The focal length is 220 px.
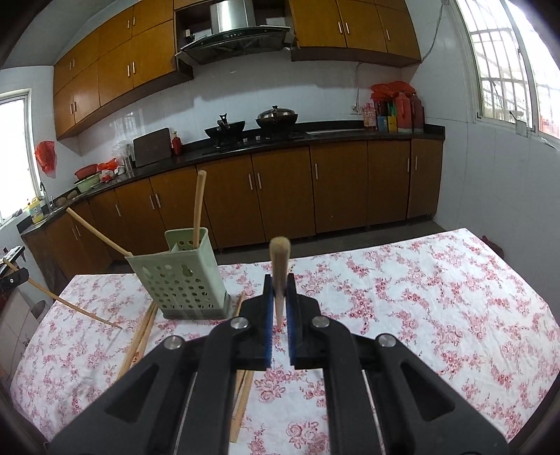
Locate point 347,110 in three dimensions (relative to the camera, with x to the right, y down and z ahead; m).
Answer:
(0.620, -1.075, 1.682)

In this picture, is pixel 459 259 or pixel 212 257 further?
pixel 459 259

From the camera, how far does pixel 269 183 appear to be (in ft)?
4.610

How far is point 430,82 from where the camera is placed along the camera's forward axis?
115.7 centimetres

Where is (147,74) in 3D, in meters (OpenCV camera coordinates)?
(-1.014, -1.192, 1.106)

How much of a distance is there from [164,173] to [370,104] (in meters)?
1.828

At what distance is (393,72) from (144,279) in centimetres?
243.1

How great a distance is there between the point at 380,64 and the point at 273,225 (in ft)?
6.113

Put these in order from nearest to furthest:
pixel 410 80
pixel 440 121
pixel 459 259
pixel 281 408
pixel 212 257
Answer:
pixel 281 408
pixel 212 257
pixel 459 259
pixel 440 121
pixel 410 80

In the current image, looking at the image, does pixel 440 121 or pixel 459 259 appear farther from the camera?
pixel 440 121

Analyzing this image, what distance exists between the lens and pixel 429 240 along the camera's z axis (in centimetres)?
43.3

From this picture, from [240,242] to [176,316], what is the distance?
1.286 m

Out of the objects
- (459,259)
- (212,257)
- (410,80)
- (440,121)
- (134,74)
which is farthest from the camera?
(410,80)

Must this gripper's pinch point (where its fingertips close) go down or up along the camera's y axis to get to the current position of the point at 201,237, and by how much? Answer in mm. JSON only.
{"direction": "up", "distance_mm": 24}

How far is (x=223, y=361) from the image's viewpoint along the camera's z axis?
5.9cm

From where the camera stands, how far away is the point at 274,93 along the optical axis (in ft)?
5.260

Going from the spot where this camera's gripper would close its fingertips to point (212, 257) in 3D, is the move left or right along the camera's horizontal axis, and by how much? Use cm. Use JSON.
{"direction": "left", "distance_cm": 10.0}

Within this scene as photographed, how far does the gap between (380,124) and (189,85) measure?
174.5cm

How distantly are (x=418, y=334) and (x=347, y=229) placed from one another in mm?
1530

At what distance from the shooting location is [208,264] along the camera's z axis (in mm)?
288

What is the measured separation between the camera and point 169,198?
4.583ft

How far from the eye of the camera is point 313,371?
22.8cm

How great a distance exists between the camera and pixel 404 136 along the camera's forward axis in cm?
128.4

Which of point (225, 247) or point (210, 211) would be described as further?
point (225, 247)

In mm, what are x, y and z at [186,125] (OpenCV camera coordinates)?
(-841, -935, 1667)

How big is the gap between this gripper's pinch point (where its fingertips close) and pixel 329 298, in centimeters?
24.3

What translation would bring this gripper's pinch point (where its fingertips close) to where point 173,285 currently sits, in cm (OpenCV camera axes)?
(-16.0, 4.9, 15.8)
